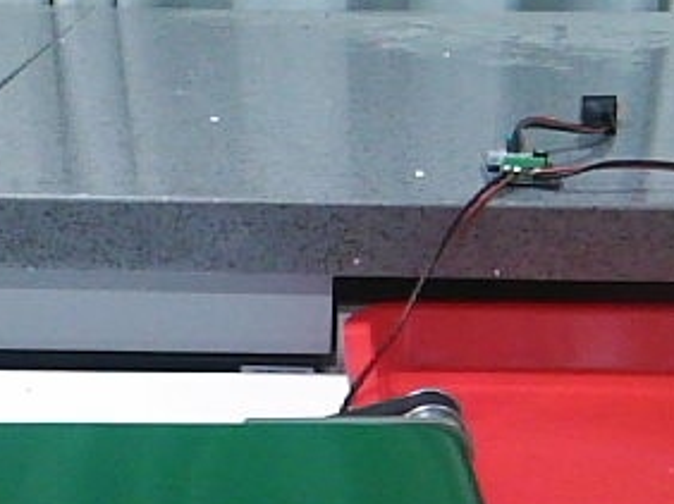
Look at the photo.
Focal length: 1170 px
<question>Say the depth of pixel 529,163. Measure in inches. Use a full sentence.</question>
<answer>Looking through the camera, pixel 529,163 is about 23.4 in away.</answer>
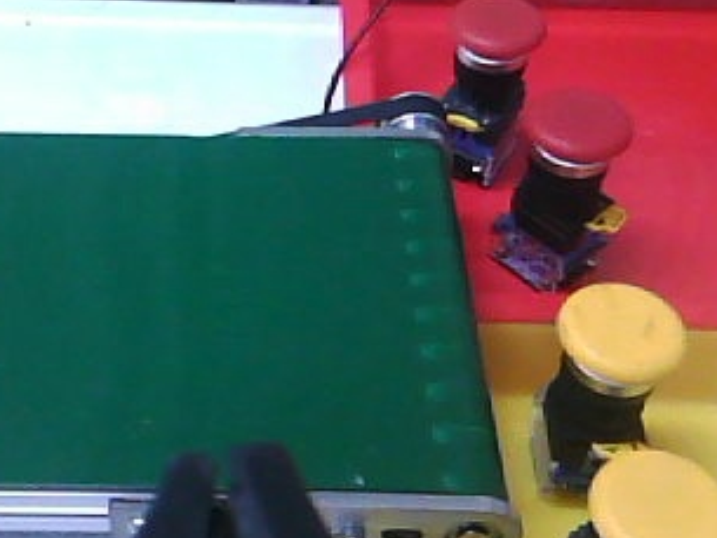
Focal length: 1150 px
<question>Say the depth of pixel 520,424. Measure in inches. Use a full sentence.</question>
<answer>Looking through the camera, pixel 520,424 is about 16.8 in away.</answer>
